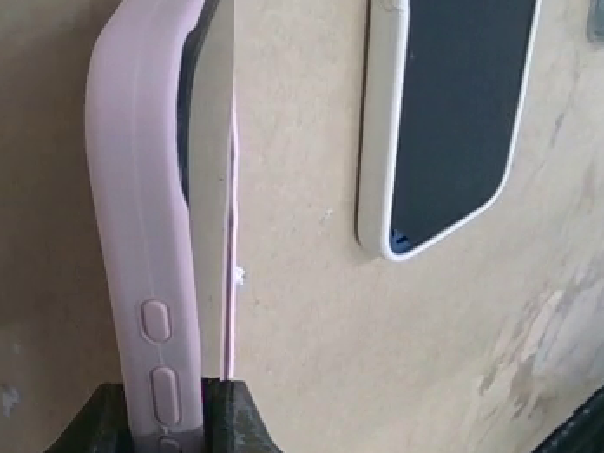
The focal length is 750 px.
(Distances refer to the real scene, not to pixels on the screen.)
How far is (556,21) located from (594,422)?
35.5cm

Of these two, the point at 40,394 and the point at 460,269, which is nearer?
the point at 40,394

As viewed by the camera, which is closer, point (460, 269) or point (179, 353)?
point (179, 353)

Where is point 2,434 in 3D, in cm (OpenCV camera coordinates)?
(-6.8, 4.7, 16.0)

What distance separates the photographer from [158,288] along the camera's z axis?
9.4cm

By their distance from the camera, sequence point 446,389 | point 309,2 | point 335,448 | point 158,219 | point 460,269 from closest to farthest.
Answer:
point 158,219 < point 309,2 < point 335,448 < point 460,269 < point 446,389

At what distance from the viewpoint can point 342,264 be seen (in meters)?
0.241

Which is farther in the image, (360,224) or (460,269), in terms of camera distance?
(460,269)

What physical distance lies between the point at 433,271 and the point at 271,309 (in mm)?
92

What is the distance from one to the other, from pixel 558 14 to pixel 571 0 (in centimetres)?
1.1

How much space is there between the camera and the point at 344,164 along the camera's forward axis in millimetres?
224

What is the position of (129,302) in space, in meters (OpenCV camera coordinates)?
(-0.023, 0.010, 0.095)

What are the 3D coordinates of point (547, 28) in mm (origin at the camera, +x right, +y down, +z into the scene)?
(89, -73, 292)

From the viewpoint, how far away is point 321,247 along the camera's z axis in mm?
230

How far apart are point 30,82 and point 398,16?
103 mm

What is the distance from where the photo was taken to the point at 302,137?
0.205 m

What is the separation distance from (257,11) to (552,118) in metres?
0.186

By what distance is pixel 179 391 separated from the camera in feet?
0.331

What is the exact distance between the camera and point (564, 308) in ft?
1.410

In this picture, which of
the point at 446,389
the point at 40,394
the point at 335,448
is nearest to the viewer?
the point at 40,394

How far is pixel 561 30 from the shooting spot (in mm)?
302

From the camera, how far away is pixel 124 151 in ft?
0.286

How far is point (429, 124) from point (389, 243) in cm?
3.8
